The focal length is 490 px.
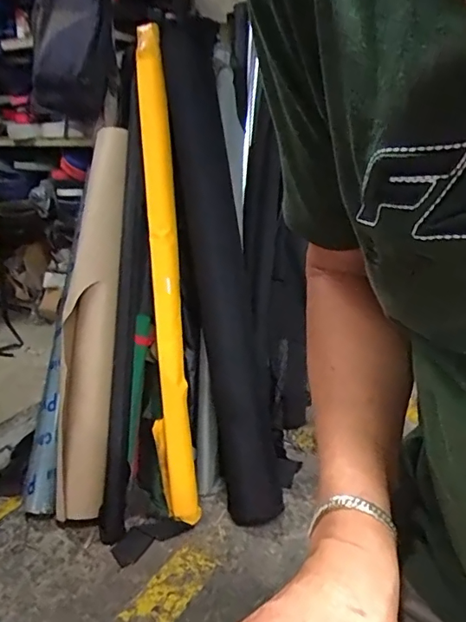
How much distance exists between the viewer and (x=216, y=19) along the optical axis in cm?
191.4

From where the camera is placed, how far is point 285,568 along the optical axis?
1.360 m

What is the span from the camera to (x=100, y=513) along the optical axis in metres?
1.528

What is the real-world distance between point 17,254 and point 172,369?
4.228ft

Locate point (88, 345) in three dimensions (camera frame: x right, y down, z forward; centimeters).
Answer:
(-46.2, 11.0, 158.4)

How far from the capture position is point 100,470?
1585 mm

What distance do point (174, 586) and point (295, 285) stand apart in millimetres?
1150

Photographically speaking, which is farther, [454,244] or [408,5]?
[454,244]

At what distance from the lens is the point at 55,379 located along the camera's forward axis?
1.686m

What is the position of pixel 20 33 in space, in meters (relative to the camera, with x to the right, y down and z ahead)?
(-0.843, -1.100, 1.960)

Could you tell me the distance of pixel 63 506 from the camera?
1.520 metres

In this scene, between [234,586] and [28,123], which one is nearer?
[234,586]

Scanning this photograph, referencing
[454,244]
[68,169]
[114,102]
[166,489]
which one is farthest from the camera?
[68,169]

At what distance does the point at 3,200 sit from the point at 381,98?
94.45 inches

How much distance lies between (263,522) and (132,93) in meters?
1.503

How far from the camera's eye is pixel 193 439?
164.5 centimetres

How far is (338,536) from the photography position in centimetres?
27.4

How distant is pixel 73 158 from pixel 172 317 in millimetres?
858

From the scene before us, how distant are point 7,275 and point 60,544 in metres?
1.387

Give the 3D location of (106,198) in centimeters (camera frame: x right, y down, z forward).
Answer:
(-41.9, -37.0, 163.3)

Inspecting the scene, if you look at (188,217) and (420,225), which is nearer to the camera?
(420,225)

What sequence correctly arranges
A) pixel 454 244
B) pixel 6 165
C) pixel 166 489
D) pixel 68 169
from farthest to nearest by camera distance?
pixel 6 165, pixel 68 169, pixel 166 489, pixel 454 244

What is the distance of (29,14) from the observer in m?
1.835
